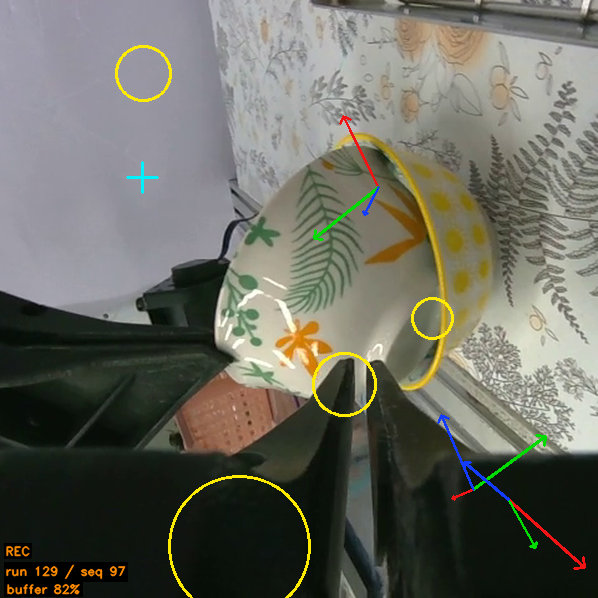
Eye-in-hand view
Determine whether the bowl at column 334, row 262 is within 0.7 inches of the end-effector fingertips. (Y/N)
N

